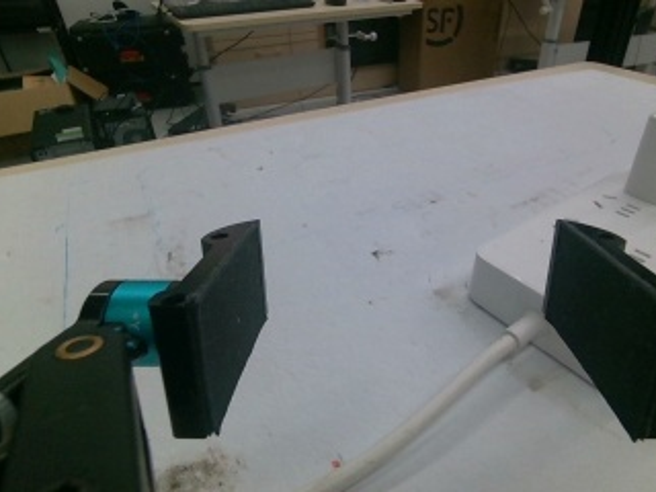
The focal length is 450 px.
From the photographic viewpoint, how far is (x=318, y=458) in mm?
167

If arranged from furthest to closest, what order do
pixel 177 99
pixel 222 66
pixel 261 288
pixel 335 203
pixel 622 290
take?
pixel 177 99 → pixel 222 66 → pixel 335 203 → pixel 261 288 → pixel 622 290

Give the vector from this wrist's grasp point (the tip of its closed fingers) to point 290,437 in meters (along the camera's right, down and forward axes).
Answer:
(-0.035, 0.069, 0.064)

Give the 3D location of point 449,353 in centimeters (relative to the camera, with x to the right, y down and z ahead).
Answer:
(5.7, 5.0, 20.3)

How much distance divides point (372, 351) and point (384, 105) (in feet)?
1.181

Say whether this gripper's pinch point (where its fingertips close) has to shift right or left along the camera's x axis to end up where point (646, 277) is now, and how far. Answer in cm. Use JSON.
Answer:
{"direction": "right", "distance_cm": 3.6}

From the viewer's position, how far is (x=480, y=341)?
20.7 cm

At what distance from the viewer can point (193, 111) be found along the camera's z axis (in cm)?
256.5

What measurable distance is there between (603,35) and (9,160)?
247.8 cm

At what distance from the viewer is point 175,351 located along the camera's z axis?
0.078m

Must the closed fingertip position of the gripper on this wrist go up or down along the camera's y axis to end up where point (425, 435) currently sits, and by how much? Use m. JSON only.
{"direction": "down", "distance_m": 0.068}

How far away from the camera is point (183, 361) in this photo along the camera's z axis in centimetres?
7.8

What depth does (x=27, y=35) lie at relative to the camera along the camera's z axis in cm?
262.0

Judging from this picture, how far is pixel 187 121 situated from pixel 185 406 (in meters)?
2.586

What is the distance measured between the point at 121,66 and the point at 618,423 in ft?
9.593

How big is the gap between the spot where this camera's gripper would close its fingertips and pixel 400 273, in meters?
0.144

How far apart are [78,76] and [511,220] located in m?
2.632

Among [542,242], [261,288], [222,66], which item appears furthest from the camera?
[222,66]

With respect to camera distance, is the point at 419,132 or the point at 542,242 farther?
the point at 419,132

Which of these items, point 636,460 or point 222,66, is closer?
point 636,460

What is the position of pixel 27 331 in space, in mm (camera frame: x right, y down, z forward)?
(-150, 43, 236)

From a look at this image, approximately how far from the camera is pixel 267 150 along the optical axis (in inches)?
16.08

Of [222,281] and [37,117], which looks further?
[37,117]

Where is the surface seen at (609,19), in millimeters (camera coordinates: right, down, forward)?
(848, -683, 1255)

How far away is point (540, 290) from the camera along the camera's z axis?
18.9cm

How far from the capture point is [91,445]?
5.4cm

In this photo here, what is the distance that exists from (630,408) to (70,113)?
6.024ft
